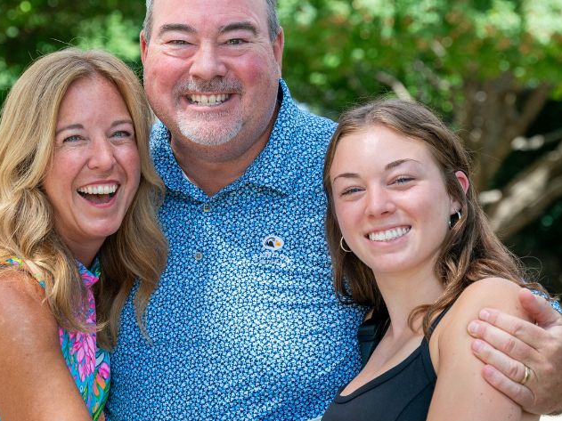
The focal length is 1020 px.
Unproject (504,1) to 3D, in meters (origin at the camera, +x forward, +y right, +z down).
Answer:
(10.15, 2.24, -2.09)

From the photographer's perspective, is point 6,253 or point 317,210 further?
point 317,210

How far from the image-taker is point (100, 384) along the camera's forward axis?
246cm

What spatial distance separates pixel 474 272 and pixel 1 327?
100 centimetres

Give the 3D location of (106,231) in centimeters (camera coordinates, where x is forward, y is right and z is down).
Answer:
(238, -40, 5)

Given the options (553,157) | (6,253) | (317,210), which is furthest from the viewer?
(553,157)

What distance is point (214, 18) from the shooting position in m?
2.59

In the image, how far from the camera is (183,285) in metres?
2.60

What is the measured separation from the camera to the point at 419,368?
211 centimetres

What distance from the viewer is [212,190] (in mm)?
2747

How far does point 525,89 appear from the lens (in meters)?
14.5

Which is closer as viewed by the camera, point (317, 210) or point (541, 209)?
point (317, 210)

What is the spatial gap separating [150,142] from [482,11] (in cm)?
809

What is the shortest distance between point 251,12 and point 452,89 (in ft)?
37.4

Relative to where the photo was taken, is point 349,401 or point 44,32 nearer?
point 349,401

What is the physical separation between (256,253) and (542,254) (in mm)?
13453

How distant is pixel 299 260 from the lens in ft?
8.50

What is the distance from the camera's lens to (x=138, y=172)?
244cm

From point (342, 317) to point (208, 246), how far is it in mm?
391

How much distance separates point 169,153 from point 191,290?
40cm

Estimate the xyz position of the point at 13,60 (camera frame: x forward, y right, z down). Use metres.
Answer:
(15.85, -4.14, -2.32)

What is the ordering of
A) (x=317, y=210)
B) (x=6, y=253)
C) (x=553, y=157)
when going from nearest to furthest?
1. (x=6, y=253)
2. (x=317, y=210)
3. (x=553, y=157)

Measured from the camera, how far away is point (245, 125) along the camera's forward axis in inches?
103
